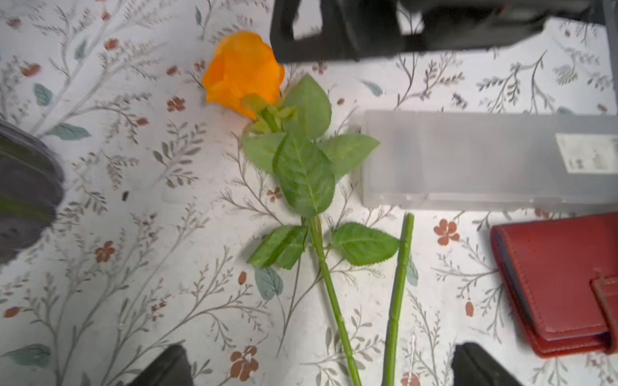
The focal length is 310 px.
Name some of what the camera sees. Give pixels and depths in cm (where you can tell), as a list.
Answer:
- clear plastic box [478, 159]
- barcode label [599, 152]: 21.8 cm
- red wallet [594, 280]: 18.8 cm

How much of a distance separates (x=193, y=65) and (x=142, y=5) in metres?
0.10

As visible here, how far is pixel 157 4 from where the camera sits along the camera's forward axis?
1.088 ft

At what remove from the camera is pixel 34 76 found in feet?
0.97

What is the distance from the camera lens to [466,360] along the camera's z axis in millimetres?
86

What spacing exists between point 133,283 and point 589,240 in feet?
1.00

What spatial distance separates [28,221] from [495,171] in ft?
1.08

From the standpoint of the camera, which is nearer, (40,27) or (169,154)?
(169,154)

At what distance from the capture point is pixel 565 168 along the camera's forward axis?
215mm

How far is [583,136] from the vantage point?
0.733 feet

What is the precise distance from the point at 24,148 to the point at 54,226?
0.06m

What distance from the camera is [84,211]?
0.24 meters

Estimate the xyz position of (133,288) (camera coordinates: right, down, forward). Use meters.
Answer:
(-0.119, 0.061, 0.220)

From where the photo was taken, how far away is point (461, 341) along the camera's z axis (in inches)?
7.87

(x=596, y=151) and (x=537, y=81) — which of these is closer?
(x=596, y=151)

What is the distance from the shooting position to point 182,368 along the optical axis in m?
0.09

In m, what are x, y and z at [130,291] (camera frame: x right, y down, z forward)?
(-0.121, 0.062, 0.219)

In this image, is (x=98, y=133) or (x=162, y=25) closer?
(x=98, y=133)
